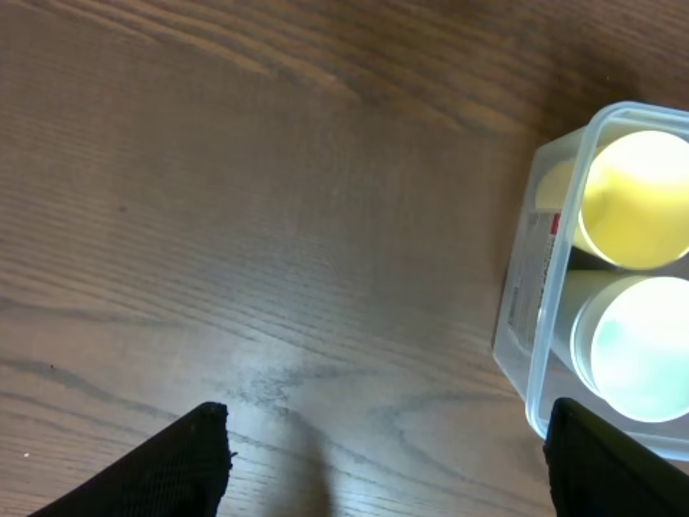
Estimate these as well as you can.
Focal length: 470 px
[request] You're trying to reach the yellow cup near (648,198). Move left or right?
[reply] right
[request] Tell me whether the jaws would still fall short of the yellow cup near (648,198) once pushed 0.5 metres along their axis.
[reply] No.
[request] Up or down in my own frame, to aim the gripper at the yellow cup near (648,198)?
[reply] Down.
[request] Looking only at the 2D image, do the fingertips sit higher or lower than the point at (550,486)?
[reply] Higher.
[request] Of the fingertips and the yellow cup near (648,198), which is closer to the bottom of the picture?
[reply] The fingertips.
